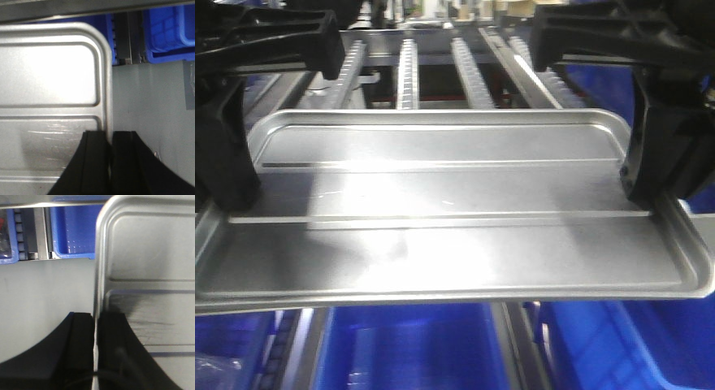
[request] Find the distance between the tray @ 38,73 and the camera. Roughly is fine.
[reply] 0.13 m
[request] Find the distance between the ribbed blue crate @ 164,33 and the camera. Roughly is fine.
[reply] 0.56 m
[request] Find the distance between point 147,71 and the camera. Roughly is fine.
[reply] 0.90 m
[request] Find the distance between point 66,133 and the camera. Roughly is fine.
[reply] 0.13 m
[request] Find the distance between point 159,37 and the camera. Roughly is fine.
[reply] 0.60 m
